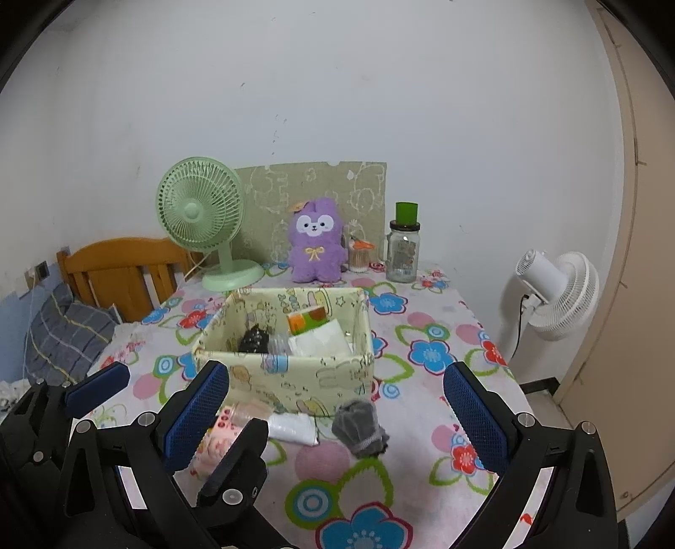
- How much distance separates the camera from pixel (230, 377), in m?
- 0.257 m
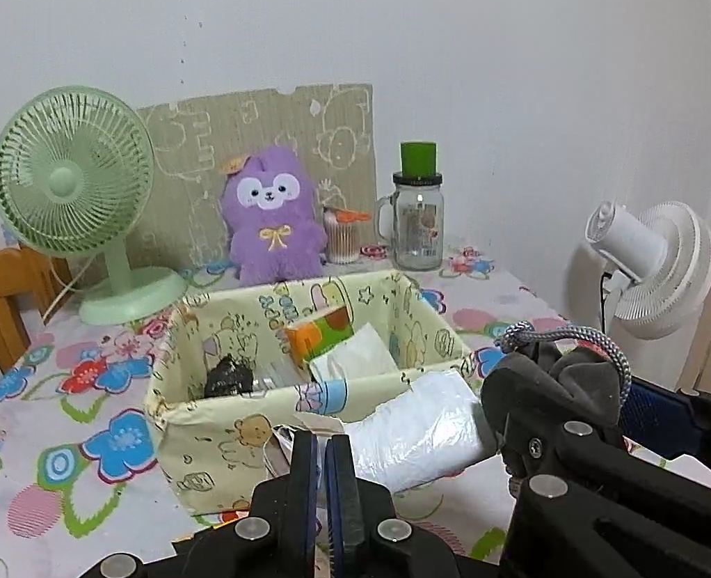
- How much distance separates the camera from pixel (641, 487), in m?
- 0.062 m
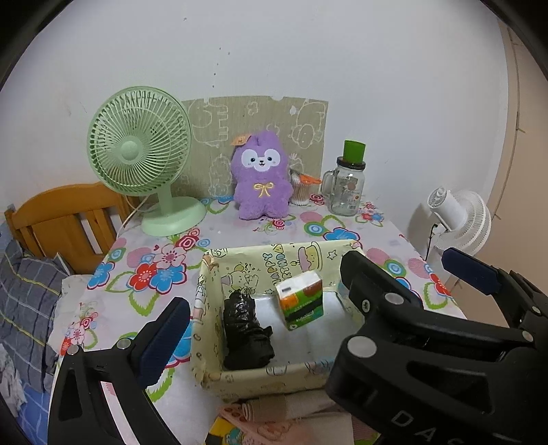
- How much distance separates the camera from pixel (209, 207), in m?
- 0.543 m
